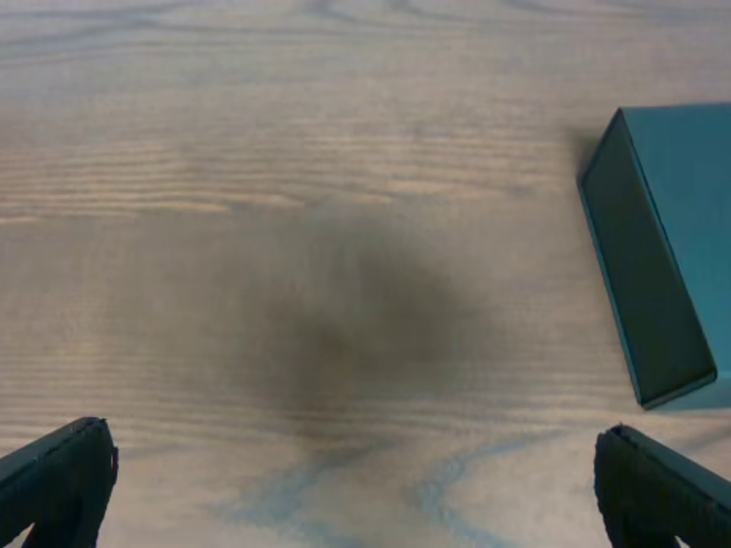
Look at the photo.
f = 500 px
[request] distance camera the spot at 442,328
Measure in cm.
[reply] 34.4 cm
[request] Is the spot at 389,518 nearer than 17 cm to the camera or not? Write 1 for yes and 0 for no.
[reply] 0
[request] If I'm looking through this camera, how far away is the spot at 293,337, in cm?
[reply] 34.3 cm
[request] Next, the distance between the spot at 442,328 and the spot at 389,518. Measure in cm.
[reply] 12.6 cm
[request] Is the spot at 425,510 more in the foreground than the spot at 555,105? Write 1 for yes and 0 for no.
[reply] 1
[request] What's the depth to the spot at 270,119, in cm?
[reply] 43.8 cm
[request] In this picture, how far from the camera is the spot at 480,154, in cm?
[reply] 41.2 cm
